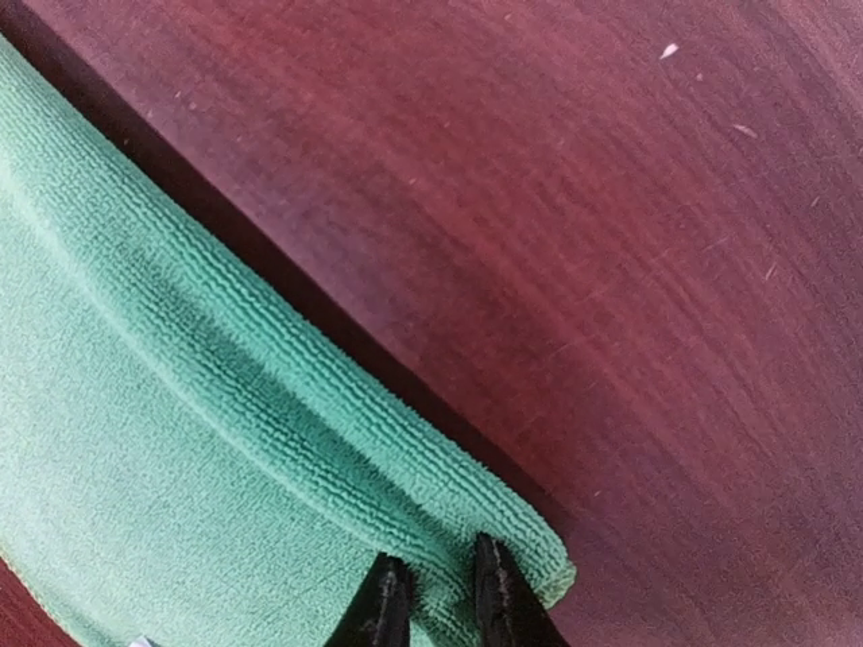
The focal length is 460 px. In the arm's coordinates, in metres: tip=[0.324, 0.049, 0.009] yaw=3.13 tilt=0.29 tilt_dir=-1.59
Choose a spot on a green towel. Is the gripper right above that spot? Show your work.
Green towel: at (211, 475)
Spot straight below the gripper: (445, 565)
Error right in the image ≈ -0.052 m
Error up in the image ≈ 0.021 m
Image right, in the arm's axes = (cos(yaw), sin(yaw)) = (cos(3.13), sin(3.13)) = (-1.000, 0.012)
Image up, in the arm's axes = (-sin(yaw), cos(yaw)) = (-0.012, -1.000)
Move = error right · image right + error up · image up = -0.052 · (-1.000, 0.012) + 0.021 · (-0.012, -1.000) = (0.052, -0.022) m
New position = tip + move = (0.324, 0.049) + (0.052, -0.022) = (0.376, 0.027) m
Length of the move = √(0.052² + (-0.022)²) = 0.056 m
Lined up (within 0.02 m)? 0.056 ≥ 0.02, so no
